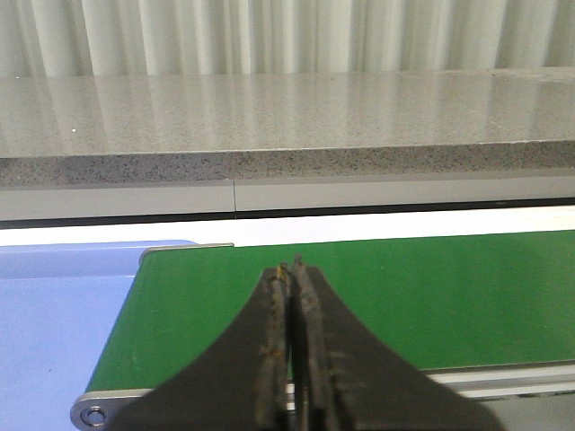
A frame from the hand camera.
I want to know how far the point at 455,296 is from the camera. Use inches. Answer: about 12.5 in
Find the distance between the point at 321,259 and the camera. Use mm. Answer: about 365 mm
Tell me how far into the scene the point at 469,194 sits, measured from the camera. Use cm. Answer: about 60.6 cm
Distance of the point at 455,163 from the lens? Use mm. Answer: about 568 mm
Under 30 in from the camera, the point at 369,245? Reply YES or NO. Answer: YES
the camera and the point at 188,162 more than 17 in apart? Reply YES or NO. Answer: YES
